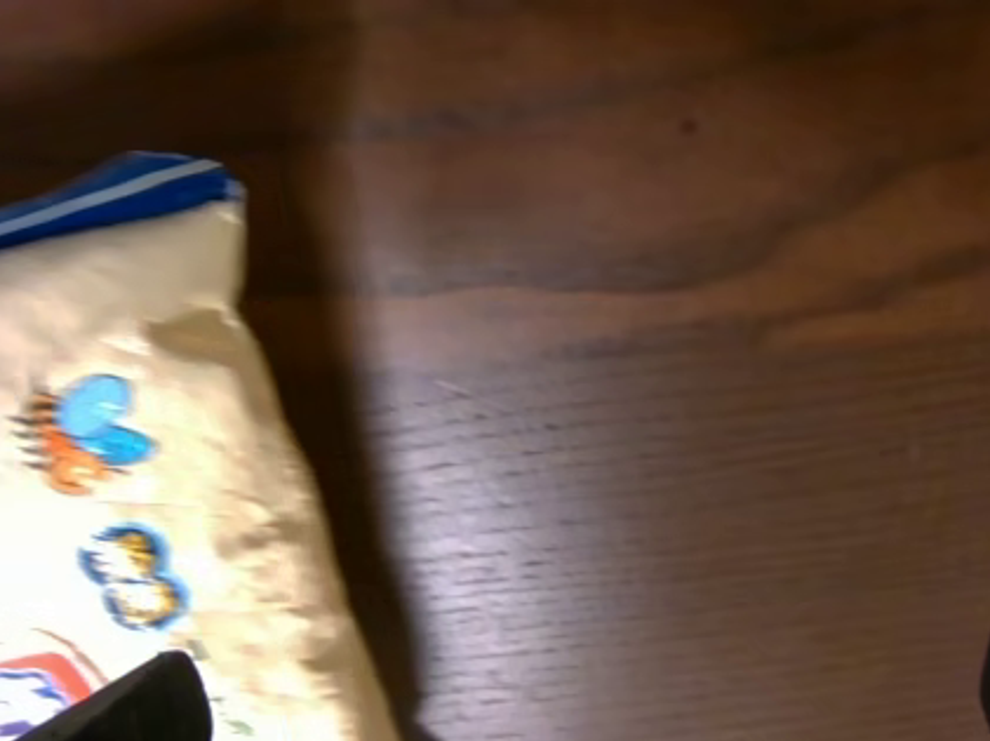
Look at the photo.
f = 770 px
Relative to my fingertips, how far to the side is the snack bag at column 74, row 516? I need it in centimeters. Reply in plain English.
Should be 7.8cm to the left.
From the tips of the fingers, how far forward along the approach axis is the snack bag? I need it in centimeters. Reply in plain English.
Still 2.9cm.
In the wrist-mounted camera's picture, how far above or below the tool's aim does the snack bag appear? I need it in centimeters. Reply in plain English.
Move 0.8cm up.
